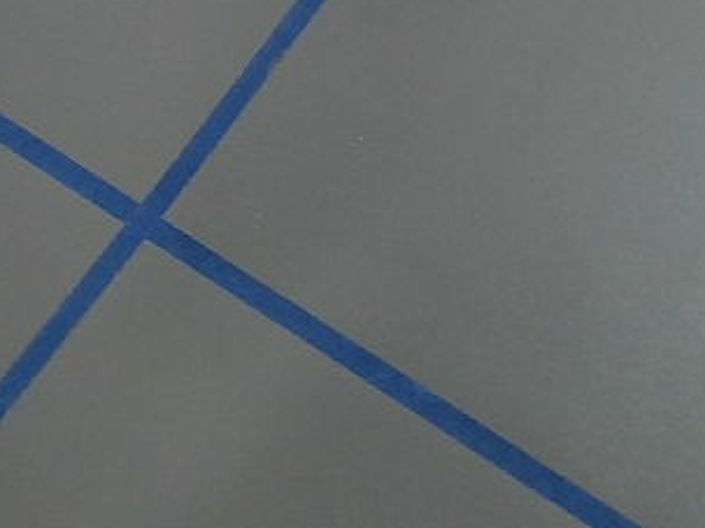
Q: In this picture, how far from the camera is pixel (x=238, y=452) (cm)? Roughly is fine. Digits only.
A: 38
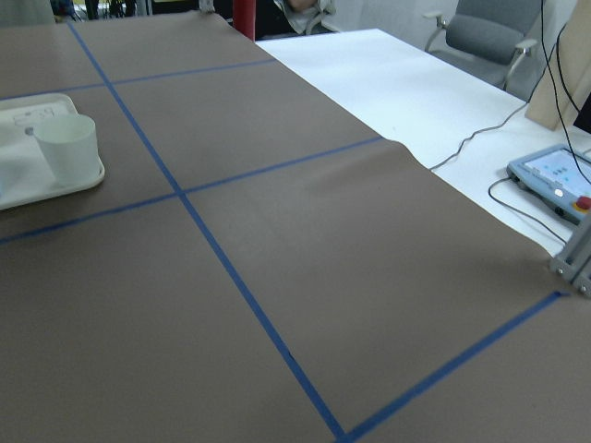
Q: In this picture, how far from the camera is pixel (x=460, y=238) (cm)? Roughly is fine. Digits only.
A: 61
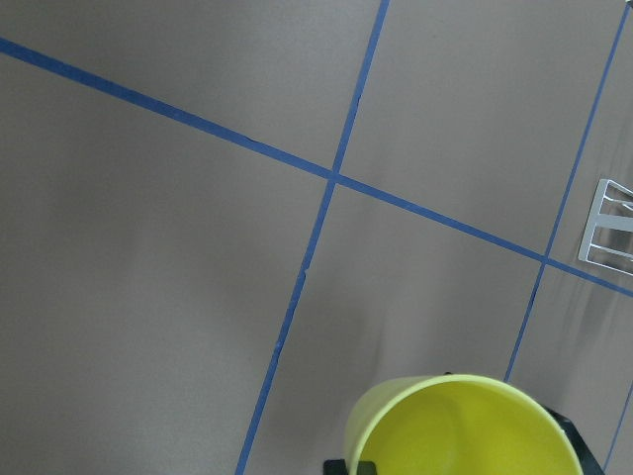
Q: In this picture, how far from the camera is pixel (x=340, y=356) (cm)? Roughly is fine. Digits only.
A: 52
